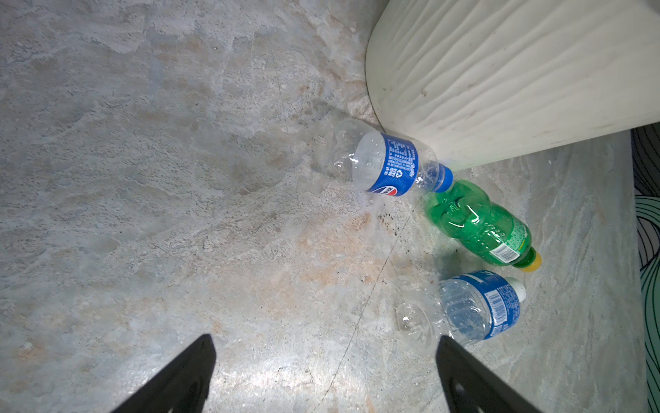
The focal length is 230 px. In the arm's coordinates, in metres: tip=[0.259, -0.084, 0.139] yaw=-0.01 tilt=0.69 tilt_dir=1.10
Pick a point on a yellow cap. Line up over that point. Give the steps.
Yellow cap: pixel (532, 267)
Where the gripper would land: (272, 291)
Gap right in the picture ≈ 0.322 m
Gap up in the picture ≈ 0.013 m
Picture right, in the arm's axes = (cos(yaw), sin(yaw)) = (cos(-0.01), sin(-0.01)) = (1.000, -0.010)
Picture up, in the arm's axes = (-sin(yaw), cos(yaw)) = (0.010, 1.000)
Move = gap right · picture right + gap up · picture up = 0.322 · (1.000, -0.010) + 0.013 · (0.010, 1.000) = (0.322, 0.010) m
Goal = tip + move = (0.259, -0.084) + (0.322, 0.010) = (0.581, -0.074) m
Distance to move = √(0.322² + 0.010²) = 0.322 m
Lined up to begin with (within 0.02 m)? 0.322 ≥ 0.02, so no
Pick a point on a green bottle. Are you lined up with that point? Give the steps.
Green bottle: pixel (461, 211)
Where the gripper would land: (272, 291)
Gap right in the picture ≈ 0.196 m
Gap up in the picture ≈ 0.074 m
Picture right, in the arm's axes = (cos(yaw), sin(yaw)) = (cos(-0.01), sin(-0.01)) = (1.000, -0.010)
Picture up, in the arm's axes = (-sin(yaw), cos(yaw)) = (0.010, 1.000)
Move = gap right · picture right + gap up · picture up = 0.196 · (1.000, -0.010) + 0.074 · (0.010, 1.000) = (0.197, 0.072) m
Goal = tip + move = (0.259, -0.084) + (0.197, 0.072) = (0.456, -0.012) m
Distance to move = √(0.197² + 0.072²) = 0.210 m
Lined up (within 0.02 m)? 0.210 ≥ 0.02, so no
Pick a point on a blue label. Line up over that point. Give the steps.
Blue label: pixel (395, 181)
Where the gripper would land: (272, 291)
Gap right in the picture ≈ 0.106 m
Gap up in the picture ≈ 0.095 m
Picture right, in the arm's axes = (cos(yaw), sin(yaw)) = (cos(-0.01), sin(-0.01)) = (1.000, -0.010)
Picture up, in the arm's axes = (-sin(yaw), cos(yaw)) = (0.010, 1.000)
Move = gap right · picture right + gap up · picture up = 0.106 · (1.000, -0.010) + 0.095 · (0.010, 1.000) = (0.107, 0.094) m
Goal = tip + move = (0.259, -0.084) + (0.107, 0.094) = (0.366, 0.010) m
Distance to move = √(0.107² + 0.094²) = 0.142 m
Lined up to begin with (within 0.02 m)? 0.142 ≥ 0.02, so no
